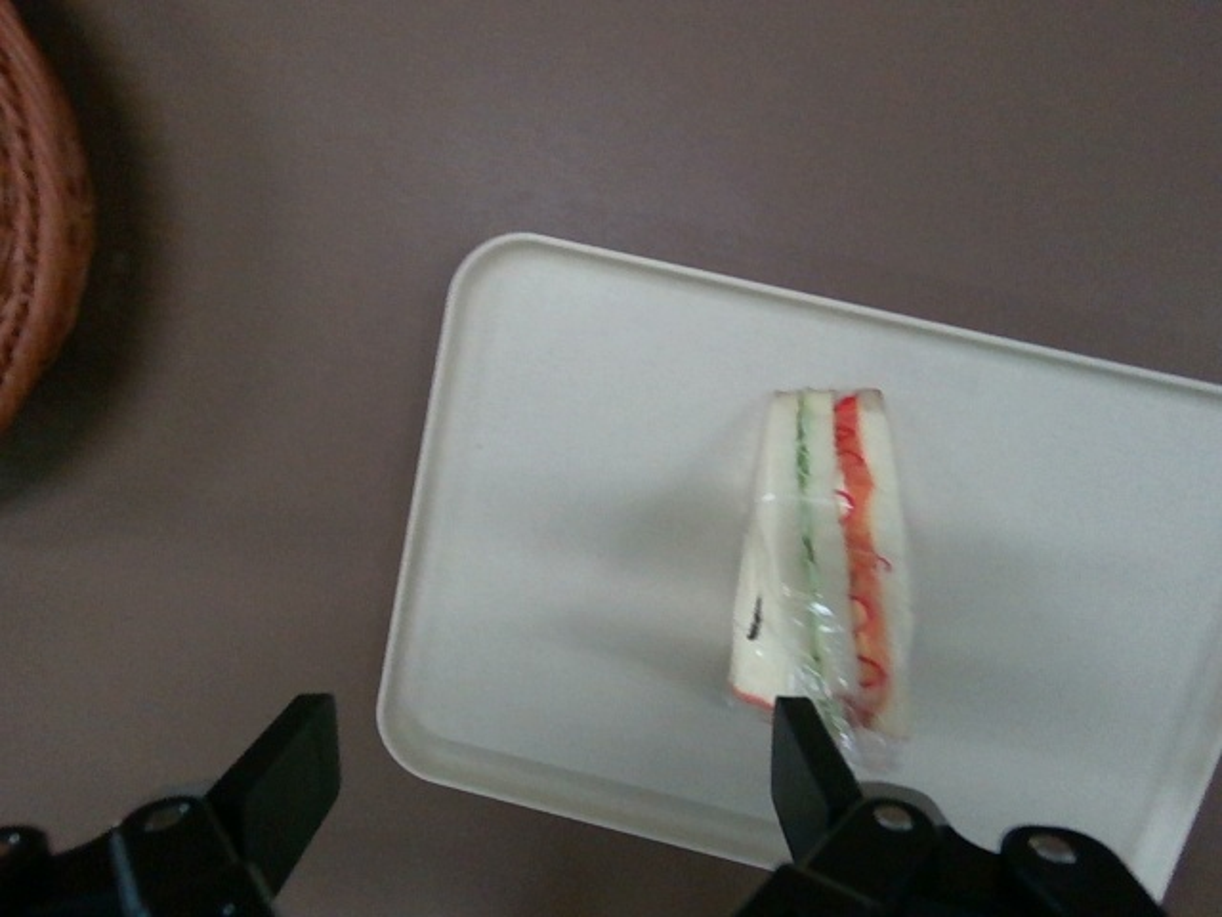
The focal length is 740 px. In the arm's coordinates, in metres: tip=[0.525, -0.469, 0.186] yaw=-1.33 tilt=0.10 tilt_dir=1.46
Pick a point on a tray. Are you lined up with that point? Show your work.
Tray: at (573, 554)
Going straight down, the gripper lands at: (625, 530)
Gap right in the image ≈ -0.025 m
Gap up in the image ≈ -0.012 m
Image right, in the arm's axes = (cos(yaw), sin(yaw)) = (cos(-1.33), sin(-1.33)) = (0.238, -0.971)
Image up, in the arm's axes = (-sin(yaw), cos(yaw)) = (0.971, 0.238)
Move = gap right × image right + gap up × image up = -0.025 × (0.238, -0.971) + (-0.012) × (0.971, 0.238) = (-0.018, 0.021) m
New position = tip + move = (0.525, -0.469) + (-0.018, 0.021) = (0.507, -0.448) m
Distance to move = √((-0.018)² + 0.021²) = 0.028 m
Lined up (within 0.02 m)? 0.028 ≥ 0.02, so no
